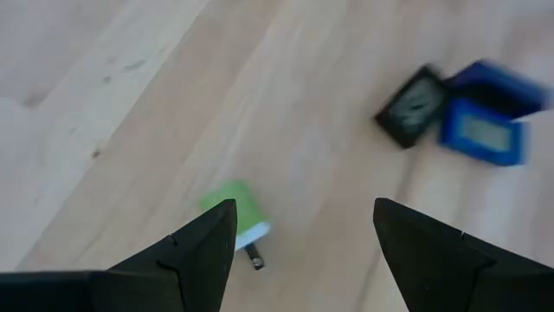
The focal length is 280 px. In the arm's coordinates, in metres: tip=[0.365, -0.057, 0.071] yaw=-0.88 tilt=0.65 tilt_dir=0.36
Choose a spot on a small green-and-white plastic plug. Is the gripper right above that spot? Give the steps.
Small green-and-white plastic plug: at (248, 208)
Going straight down, the gripper lands at: (268, 217)
Offset right in the image ≈ -0.017 m
Offset up in the image ≈ 0.003 m
Image right, in the arm's axes = (cos(yaw), sin(yaw)) = (cos(-0.88), sin(-0.88)) = (0.637, -0.771)
Image up, in the arm's axes = (-sin(yaw), cos(yaw)) = (0.771, 0.637)
Move = offset right × image right + offset up × image up = -0.017 × (0.637, -0.771) + 0.003 × (0.771, 0.637) = (-0.009, 0.015) m
Goal = tip + move = (0.365, -0.057) + (-0.009, 0.015) = (0.356, -0.042) m
Length of the move = √((-0.009)² + 0.015²) = 0.017 m
Lined up (within 0.02 m)? 0.017 < 0.02, so yes
